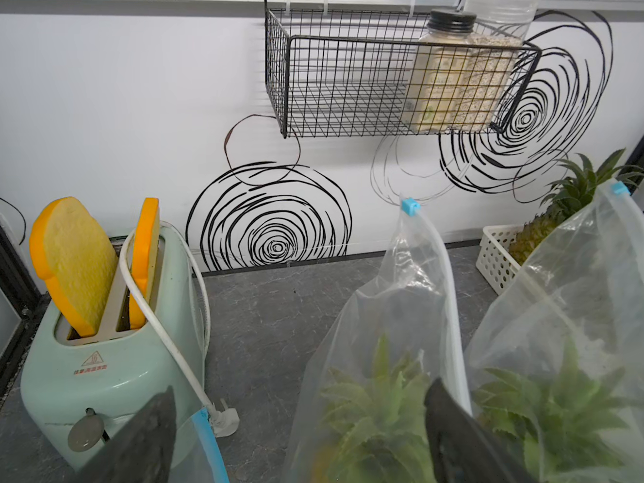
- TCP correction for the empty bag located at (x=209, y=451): Left by 3 inches, then down by 9 inches.
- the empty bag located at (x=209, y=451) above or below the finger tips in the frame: Below.
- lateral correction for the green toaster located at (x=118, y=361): Left.
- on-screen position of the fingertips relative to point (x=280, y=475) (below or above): Above.
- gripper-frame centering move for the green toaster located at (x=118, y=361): Left by 6 inches, then down by 5 inches.
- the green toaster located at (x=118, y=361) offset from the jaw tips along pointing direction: 5 inches.
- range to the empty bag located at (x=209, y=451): 12 inches.
